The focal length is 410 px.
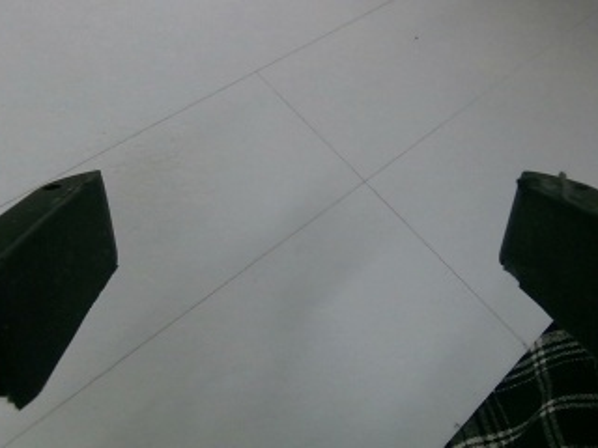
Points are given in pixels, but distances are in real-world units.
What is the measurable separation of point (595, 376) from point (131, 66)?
0.278m

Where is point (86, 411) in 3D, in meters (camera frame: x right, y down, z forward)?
(-0.081, 0.072, 0.151)

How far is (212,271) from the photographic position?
0.182m

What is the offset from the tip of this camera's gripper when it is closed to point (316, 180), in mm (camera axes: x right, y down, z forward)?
(9, -18, 102)

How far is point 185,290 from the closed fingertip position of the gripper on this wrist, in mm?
92

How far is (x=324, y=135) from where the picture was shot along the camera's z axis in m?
0.223

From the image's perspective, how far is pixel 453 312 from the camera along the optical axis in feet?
0.620

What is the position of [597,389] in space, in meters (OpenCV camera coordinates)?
(0.128, 0.071, 0.178)

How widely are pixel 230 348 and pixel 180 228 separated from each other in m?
0.060

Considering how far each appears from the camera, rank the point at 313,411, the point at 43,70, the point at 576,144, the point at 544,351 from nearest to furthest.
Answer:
1. the point at 313,411
2. the point at 544,351
3. the point at 43,70
4. the point at 576,144

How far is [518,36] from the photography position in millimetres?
279

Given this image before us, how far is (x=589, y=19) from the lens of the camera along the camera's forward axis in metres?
0.297

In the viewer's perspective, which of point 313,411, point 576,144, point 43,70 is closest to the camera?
point 313,411

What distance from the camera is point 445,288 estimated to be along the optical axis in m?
0.194

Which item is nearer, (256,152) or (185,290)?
(185,290)

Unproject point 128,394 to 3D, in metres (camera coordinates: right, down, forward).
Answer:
(-0.067, 0.067, 0.156)

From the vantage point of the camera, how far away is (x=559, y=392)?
0.177m

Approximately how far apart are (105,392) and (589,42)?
361 millimetres

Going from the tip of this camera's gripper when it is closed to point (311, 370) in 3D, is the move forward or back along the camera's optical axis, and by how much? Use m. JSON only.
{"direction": "forward", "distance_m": 0.062}

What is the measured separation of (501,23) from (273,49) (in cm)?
16.2

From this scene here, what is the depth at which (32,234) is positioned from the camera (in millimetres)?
66

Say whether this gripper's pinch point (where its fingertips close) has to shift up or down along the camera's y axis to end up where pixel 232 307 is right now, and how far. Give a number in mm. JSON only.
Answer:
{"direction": "down", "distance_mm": 41}

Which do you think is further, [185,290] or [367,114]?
[367,114]

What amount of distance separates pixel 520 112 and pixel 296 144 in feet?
0.462

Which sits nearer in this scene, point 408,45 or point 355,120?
point 355,120

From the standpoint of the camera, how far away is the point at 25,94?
0.210 m

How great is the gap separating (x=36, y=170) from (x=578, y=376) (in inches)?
10.50
